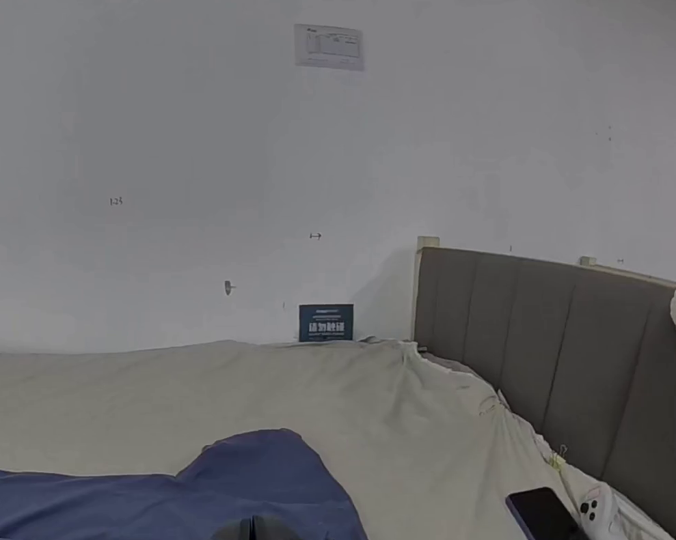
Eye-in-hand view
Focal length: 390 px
**Question:** Compare the surface at 56,199 with the surface at 558,125: which one is closer to the camera?
**Answer:** the surface at 56,199

**Question:** the surface at 573,224 vs the surface at 16,485, which is further away
**Answer:** the surface at 573,224

**Question:** What's the z-distance of the surface at 549,220 from the camera, in mm?
**Answer:** 1441 millimeters

**Question:** Depth estimate for the surface at 47,347, please. (in mm)
**Answer:** 1010 millimeters

